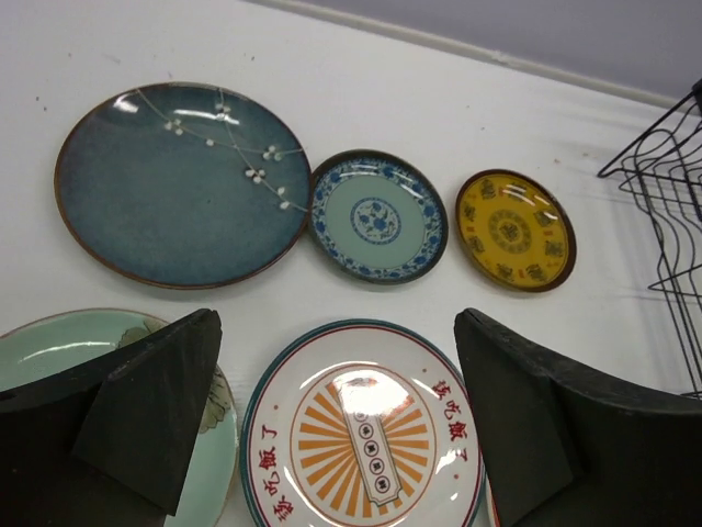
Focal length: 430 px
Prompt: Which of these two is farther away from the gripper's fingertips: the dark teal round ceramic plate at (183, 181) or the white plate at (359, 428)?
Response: The dark teal round ceramic plate.

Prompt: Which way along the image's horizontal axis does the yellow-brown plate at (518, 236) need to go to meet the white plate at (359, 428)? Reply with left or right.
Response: Left.

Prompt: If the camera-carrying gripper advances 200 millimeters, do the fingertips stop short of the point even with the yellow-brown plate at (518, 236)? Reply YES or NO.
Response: YES.

